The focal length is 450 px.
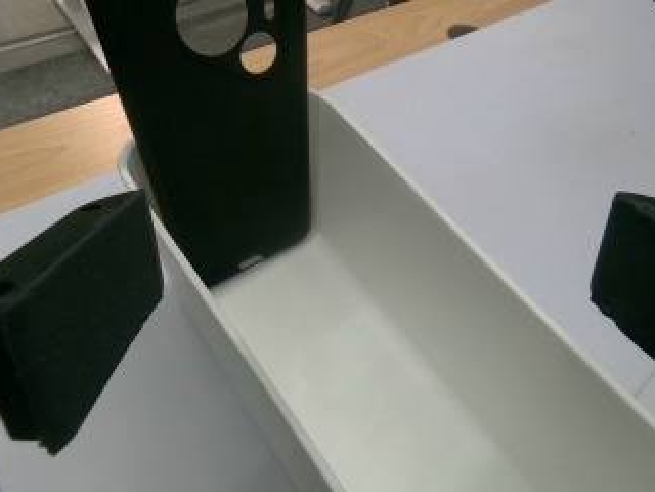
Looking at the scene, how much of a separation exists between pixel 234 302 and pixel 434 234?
0.120m

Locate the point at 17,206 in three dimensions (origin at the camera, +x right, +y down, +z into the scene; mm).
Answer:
(-201, -26, 296)

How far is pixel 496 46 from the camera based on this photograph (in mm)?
428

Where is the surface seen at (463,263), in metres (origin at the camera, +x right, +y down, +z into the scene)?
(0.054, 0.007, 0.173)

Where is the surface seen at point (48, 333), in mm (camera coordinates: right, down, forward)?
(-38, 12, 62)

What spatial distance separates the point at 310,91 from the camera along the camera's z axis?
0.208 metres

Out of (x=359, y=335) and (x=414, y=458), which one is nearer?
(x=414, y=458)

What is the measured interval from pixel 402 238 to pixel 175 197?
0.335ft

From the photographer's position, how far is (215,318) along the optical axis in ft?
0.465

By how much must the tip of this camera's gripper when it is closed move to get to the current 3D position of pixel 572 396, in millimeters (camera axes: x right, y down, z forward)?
(79, 59, 49)

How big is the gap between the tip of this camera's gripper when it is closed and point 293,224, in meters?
0.150

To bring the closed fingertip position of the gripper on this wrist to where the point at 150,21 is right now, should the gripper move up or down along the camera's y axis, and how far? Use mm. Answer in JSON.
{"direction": "up", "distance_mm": 71}

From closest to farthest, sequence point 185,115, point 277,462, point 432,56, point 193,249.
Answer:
point 185,115
point 277,462
point 193,249
point 432,56

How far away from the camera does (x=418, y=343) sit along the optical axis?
228mm

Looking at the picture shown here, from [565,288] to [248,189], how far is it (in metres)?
0.205

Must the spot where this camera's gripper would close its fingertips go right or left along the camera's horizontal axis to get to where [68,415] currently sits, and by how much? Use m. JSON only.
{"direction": "left", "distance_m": 0.048}

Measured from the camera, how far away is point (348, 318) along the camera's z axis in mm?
245

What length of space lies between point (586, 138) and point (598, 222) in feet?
0.304

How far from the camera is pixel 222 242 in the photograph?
0.761 feet

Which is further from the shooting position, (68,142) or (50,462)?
(68,142)

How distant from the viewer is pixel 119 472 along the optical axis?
194 mm

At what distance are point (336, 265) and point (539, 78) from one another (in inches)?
11.50

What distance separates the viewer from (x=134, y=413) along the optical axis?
208 mm

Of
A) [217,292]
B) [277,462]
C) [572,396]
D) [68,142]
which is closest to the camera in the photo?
[572,396]

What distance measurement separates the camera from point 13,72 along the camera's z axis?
4.294 ft

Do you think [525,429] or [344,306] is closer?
[525,429]

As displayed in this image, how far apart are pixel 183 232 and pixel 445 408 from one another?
0.155 metres
